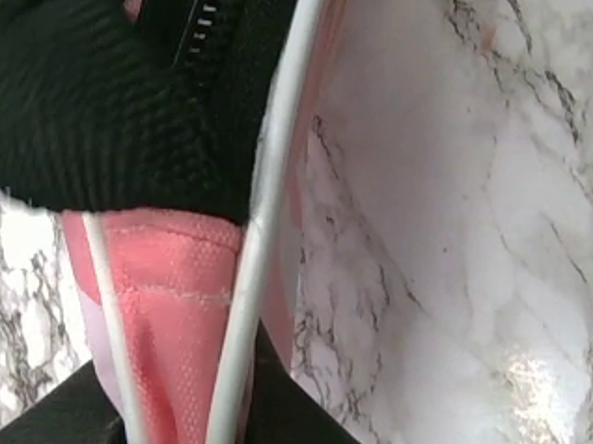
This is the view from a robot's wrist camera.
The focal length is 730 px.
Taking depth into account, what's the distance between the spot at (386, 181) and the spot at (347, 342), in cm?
7.6 cm.

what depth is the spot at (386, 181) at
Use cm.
32.8 cm.

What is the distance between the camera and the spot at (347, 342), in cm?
33.9 cm.

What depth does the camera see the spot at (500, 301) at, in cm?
31.2 cm.

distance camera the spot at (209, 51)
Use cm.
7.4 cm.

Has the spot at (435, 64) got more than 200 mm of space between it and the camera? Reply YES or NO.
YES.

